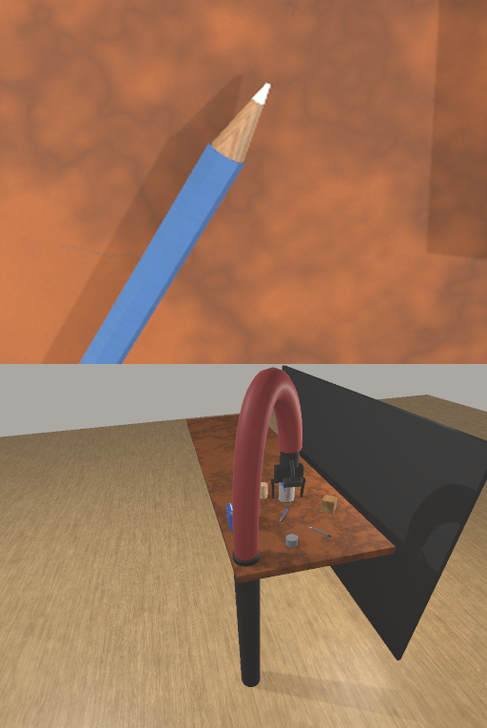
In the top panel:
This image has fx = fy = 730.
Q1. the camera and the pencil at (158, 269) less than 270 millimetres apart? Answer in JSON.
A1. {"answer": true}

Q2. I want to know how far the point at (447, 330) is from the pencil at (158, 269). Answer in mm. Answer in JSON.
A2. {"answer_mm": 82}

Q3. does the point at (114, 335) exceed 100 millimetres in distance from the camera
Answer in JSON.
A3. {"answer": true}

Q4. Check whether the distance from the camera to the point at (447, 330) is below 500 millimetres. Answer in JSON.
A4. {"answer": true}

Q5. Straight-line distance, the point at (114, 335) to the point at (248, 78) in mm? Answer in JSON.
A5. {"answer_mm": 72}

